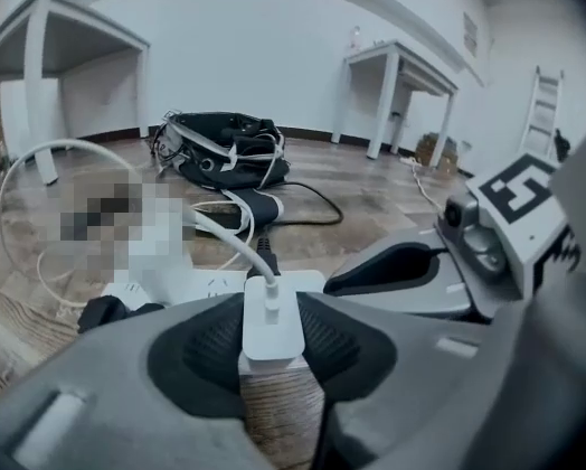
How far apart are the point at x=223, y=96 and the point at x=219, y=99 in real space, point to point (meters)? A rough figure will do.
Just about 0.03 m.
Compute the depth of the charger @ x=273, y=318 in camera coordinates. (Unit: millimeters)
Depth: 92 mm.
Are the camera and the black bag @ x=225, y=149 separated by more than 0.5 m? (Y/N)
N
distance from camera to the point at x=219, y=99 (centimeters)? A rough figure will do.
95 cm.
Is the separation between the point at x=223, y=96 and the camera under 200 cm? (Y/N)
Y
